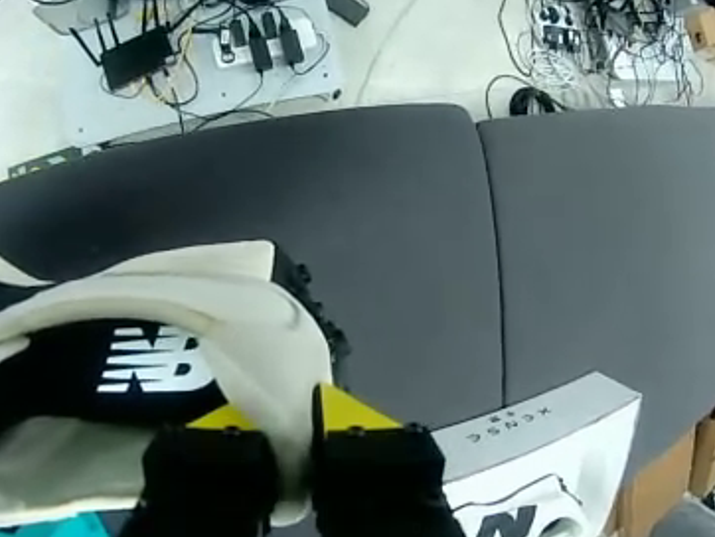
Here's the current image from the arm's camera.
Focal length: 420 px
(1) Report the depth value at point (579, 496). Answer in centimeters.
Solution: That's 57.3 centimeters.
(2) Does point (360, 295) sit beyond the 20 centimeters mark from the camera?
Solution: Yes
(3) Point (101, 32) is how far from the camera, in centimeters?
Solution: 84.6 centimeters, roughly.
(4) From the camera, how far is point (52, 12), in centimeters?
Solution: 67.7 centimeters or so.
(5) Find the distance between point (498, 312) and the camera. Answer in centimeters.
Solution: Its depth is about 49.7 centimeters.
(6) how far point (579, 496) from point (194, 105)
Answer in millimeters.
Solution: 1231 millimeters
